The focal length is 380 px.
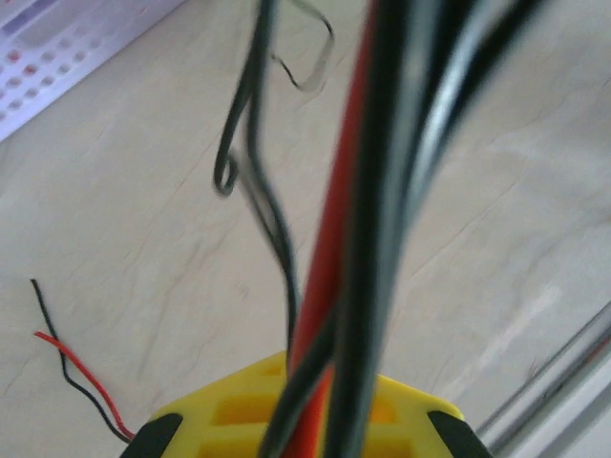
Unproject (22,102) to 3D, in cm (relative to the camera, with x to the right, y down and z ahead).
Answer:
(-20.6, -9.5, 27.5)

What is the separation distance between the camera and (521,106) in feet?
0.842

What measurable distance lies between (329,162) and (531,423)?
0.208 meters

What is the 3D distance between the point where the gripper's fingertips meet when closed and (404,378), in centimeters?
17.0

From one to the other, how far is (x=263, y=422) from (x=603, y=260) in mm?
259

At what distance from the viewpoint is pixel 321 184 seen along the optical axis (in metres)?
0.264

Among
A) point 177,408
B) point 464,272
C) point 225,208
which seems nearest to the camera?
point 177,408

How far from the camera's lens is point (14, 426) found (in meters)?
0.261

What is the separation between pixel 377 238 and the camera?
0.175ft

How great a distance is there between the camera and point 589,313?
0.760 feet

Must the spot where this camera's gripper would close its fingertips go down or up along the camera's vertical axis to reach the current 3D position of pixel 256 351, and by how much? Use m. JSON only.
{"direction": "down", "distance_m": 0.046}

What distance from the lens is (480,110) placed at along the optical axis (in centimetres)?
25.9

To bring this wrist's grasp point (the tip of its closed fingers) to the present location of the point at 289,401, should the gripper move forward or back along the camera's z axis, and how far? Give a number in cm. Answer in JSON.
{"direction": "back", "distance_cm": 2.5}

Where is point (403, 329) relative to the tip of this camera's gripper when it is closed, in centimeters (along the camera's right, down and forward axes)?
(6.6, 2.9, 15.0)

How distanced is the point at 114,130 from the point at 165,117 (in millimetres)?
42

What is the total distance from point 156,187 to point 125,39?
0.121m

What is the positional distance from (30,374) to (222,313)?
148 millimetres

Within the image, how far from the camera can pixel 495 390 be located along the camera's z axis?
0.756 ft

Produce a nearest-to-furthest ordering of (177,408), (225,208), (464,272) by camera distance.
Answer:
(177,408)
(464,272)
(225,208)

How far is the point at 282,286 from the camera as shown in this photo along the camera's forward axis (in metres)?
0.255

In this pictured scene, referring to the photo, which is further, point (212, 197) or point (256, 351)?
point (212, 197)

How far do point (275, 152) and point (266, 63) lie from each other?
0.071 metres

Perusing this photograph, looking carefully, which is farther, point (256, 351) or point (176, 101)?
point (176, 101)

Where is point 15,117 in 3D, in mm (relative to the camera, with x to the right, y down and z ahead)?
(-217, -86, 283)

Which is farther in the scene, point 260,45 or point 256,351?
point 260,45

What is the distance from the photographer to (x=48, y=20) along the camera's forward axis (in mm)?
236

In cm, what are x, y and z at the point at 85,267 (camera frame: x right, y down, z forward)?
(-15.8, 2.7, 27.3)
